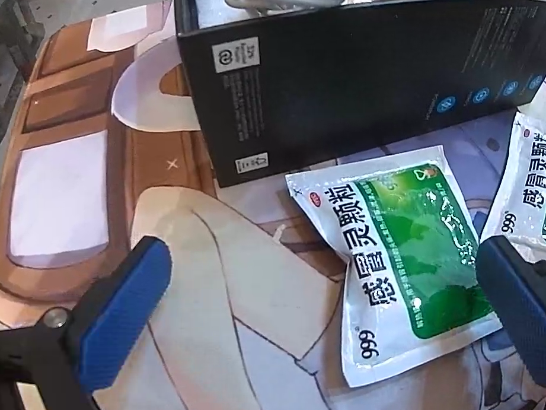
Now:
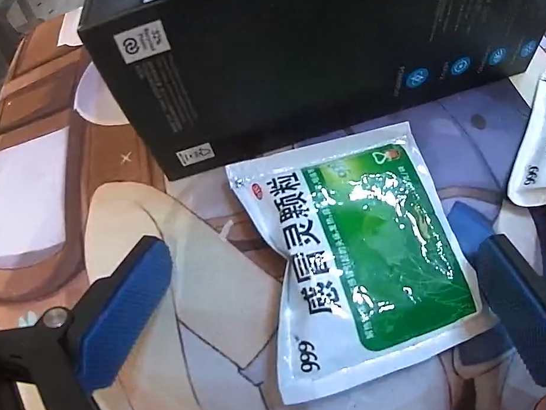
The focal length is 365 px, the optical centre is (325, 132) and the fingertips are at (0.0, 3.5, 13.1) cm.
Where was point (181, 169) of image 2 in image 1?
[235, 177]
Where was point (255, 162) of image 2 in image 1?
[311, 173]
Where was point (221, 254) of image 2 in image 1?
[274, 256]
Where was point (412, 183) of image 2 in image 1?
[447, 197]
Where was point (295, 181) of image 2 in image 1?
[350, 192]
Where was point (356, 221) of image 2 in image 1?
[404, 227]
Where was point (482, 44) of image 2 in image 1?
[500, 78]
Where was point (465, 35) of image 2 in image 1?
[488, 70]
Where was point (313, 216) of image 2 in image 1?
[369, 222]
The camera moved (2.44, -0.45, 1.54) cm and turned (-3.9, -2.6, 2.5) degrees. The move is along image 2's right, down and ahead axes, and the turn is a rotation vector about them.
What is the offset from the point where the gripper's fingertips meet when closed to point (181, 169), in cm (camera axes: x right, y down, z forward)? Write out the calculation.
In image 1: (235, 177)
Lens distortion: too large to triangulate
Depth by eye ≈ 12.7 cm
Right of the camera ≈ -5.3 cm
Down from the camera ≈ 1.4 cm
From the fingertips = (right, down, depth) - fingertips = (-5.3, 1.4, 12.7) - (0.0, 3.5, 13.1) = (-5.3, -2.1, -0.4) cm
Would closing now pinch that exact spot? no
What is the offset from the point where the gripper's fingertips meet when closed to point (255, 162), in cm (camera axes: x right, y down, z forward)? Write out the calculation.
In image 1: (311, 173)
Lens distortion: small
Corrected for the turn = (311, 173) rotated by (3.9, 2.6, -2.5) degrees = (329, 148)
Disparity in x = 329 - 255 = 74 px
Pixels from centre = 329 - 325 = 4 px
Depth = (focal length · move right - pixels from centre · move ahead) / disparity = (365 · 2.44 - 4 · 1.54) / 74 = (890.6 - 6.16) / 74 = 884.44 / 74 = 12.0 cm
Right of the camera = (x - centre x) · depth / focal length = (255 - 325) · 12.0 / 365 = -2.3 cm
Down from the camera = (y - centre y) · depth / focal length = (162 - 132) · 12.0 / 365 = 1.0 cm
From the fingertips = (right, down, depth) - fingertips = (-2.3, 1.0, 12.0) - (0.0, 3.5, 13.1) = (-2.3, -2.5, -1.1) cm
Would closing now pinch that exact spot? no
